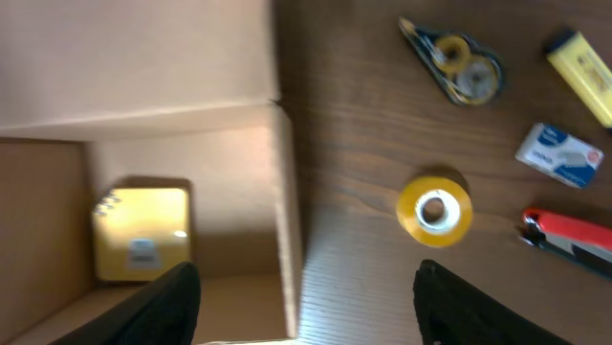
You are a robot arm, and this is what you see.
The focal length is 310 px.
1. Before the grasp: does the box at (553, 152) fit within a 5 cm grip aperture? Answer yes or no.
yes
2. Looking at the yellow spiral notebook, how wide is it? I need it in cm.
roughly 8.3 cm
3. the depth at the box at (553, 152)? I need it in cm.
roughly 24.3 cm
